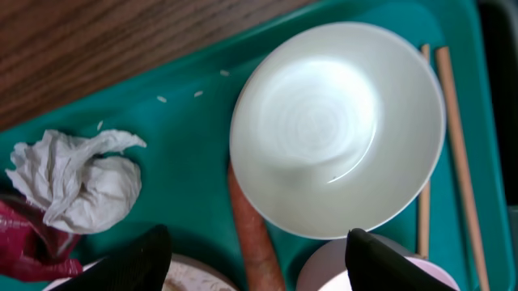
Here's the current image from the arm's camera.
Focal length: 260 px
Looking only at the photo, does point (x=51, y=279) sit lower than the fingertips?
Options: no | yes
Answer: yes
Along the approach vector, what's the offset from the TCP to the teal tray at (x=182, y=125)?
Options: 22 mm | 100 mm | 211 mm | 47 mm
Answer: 100 mm
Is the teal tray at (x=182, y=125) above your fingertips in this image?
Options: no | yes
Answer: yes
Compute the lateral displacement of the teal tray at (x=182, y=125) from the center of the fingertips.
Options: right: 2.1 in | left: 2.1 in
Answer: left: 2.1 in
